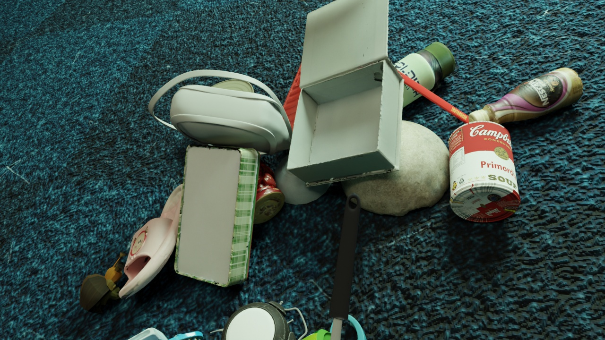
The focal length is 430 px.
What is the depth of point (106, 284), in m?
0.665
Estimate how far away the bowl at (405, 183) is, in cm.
68.0
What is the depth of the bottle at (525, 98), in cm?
68.4
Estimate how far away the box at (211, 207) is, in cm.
65.7
